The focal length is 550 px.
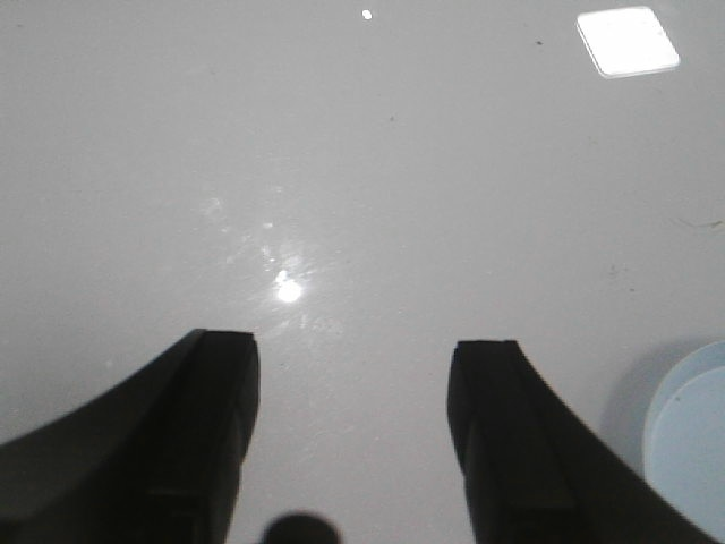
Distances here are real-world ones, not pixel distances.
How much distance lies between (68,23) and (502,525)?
24.52 inches

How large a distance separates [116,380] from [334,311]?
5.87 inches

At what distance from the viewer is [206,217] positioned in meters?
0.43

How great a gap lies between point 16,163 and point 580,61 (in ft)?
1.62

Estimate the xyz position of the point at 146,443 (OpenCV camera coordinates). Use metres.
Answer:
(-0.031, 0.028, 0.080)

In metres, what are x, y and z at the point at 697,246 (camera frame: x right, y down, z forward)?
(0.240, 0.000, 0.403)

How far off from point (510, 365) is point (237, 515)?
274 mm

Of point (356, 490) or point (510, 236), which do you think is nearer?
point (356, 490)

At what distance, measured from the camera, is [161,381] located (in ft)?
0.30

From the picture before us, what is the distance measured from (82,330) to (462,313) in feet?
0.86

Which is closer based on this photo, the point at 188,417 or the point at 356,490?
the point at 188,417

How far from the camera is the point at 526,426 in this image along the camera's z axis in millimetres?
87

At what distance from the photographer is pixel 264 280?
399 millimetres

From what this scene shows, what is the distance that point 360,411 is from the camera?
0.35 meters

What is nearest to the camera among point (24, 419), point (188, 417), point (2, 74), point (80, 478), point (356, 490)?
point (80, 478)

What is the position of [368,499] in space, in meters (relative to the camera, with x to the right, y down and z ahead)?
(0.003, 0.146, 0.324)

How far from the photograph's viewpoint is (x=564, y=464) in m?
0.08

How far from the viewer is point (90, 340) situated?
0.38 meters

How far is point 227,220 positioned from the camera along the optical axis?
16.82 inches

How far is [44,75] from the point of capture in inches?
20.27

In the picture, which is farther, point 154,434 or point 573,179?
point 573,179

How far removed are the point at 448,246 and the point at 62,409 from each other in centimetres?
27.9

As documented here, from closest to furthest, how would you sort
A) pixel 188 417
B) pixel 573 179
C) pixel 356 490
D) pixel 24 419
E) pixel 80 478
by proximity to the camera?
1. pixel 80 478
2. pixel 188 417
3. pixel 356 490
4. pixel 24 419
5. pixel 573 179
